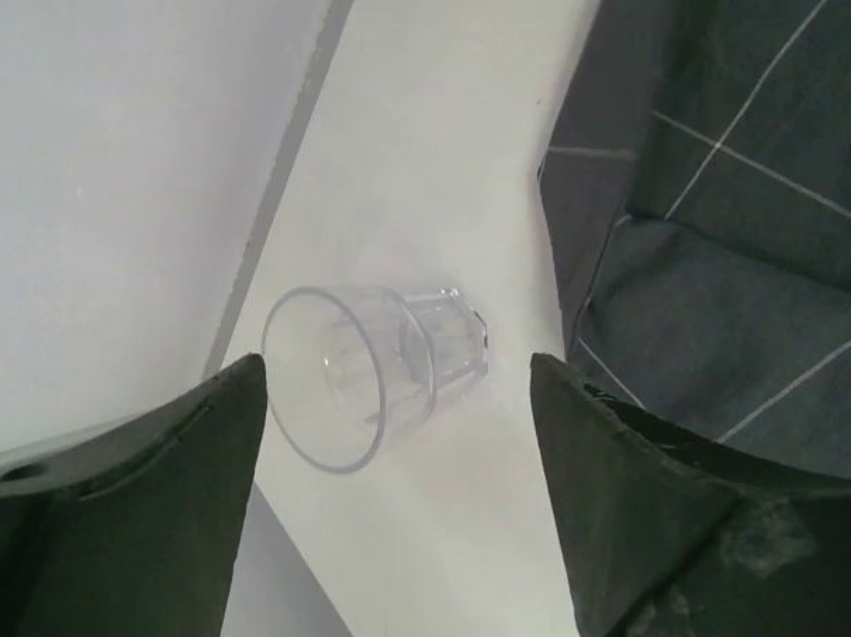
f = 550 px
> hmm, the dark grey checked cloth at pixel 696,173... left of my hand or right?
That's right.
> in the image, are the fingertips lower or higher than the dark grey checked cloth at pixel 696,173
The fingertips are lower in the image.
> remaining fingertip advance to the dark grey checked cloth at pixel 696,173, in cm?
8.8 centimetres from the fingertips.
